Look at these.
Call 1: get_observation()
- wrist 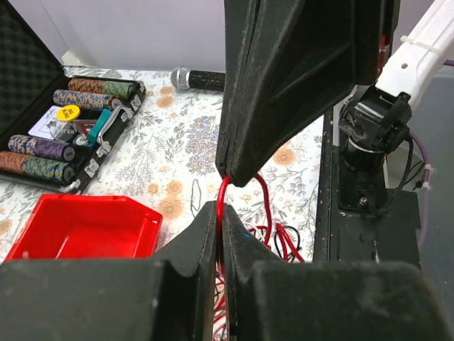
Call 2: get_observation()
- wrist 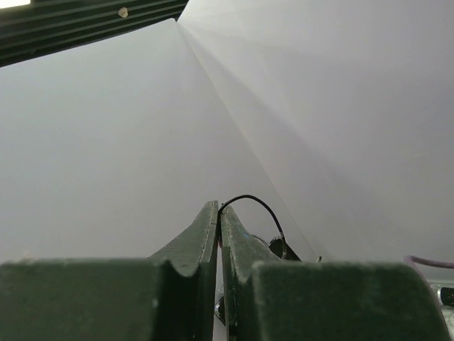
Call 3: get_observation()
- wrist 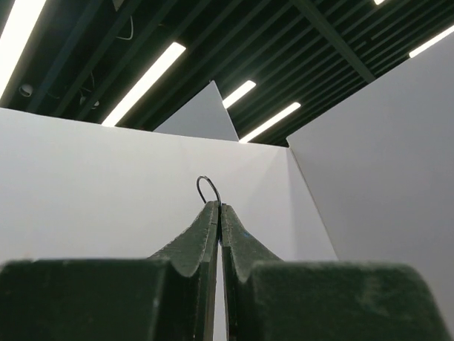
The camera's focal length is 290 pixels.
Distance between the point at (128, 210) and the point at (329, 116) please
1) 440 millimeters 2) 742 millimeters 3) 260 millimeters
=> 1
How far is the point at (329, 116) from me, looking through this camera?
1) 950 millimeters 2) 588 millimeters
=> 2
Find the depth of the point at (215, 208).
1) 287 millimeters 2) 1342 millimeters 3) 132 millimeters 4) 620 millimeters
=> 3
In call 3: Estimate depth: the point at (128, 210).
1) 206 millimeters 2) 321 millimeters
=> 2
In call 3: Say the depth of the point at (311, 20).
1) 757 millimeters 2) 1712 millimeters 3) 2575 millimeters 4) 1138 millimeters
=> 2
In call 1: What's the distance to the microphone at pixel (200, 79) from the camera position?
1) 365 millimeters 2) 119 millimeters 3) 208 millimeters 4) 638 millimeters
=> 4
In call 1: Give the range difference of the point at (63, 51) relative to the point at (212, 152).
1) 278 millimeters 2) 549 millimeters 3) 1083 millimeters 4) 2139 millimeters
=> 1
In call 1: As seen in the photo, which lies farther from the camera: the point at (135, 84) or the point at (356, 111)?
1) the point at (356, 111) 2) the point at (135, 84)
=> 2
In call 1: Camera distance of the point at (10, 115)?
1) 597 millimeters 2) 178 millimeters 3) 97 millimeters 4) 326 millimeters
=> 1
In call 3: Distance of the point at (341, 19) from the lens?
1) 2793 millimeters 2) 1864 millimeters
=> 2
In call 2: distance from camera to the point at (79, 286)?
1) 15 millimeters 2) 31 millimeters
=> 2
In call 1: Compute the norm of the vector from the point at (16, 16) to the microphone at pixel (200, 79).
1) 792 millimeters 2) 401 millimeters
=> 2
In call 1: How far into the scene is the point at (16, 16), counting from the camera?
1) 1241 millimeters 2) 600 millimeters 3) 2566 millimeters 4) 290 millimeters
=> 2
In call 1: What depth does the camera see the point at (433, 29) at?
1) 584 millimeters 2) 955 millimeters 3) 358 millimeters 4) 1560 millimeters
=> 3
